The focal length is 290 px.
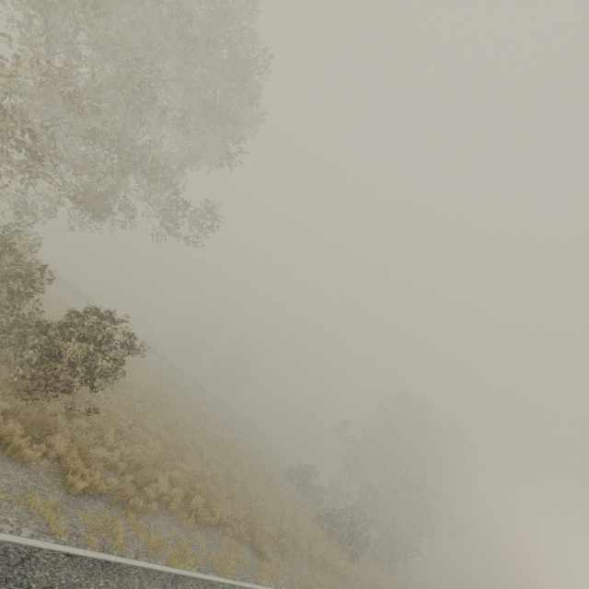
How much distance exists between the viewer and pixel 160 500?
9.98 metres

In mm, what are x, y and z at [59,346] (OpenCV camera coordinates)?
(-7641, 1690, 9570)

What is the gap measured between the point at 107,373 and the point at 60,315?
14548 mm

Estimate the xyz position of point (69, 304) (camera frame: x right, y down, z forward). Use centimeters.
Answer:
(-2040, 88, 2670)

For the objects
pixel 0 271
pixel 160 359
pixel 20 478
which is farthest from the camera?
pixel 160 359

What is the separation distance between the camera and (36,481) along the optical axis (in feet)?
22.0

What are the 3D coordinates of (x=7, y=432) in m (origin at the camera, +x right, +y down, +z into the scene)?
(-6.86, 3.29, 7.04)

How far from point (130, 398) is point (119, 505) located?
28.7 ft

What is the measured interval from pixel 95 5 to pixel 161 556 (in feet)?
50.1

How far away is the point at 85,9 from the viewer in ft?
29.2

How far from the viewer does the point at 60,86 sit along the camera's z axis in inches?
332

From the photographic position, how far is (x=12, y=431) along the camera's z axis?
7.08 meters

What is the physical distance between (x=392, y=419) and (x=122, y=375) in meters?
32.4

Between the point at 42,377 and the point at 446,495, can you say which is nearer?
the point at 42,377

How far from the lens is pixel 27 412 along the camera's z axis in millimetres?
8555

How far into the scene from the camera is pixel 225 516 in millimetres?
11594

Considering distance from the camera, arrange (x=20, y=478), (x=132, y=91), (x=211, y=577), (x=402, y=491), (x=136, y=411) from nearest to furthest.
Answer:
(x=20, y=478) < (x=211, y=577) < (x=132, y=91) < (x=136, y=411) < (x=402, y=491)

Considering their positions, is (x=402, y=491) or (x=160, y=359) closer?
(x=402, y=491)

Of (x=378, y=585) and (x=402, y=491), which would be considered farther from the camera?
(x=402, y=491)

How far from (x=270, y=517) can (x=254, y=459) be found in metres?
12.5
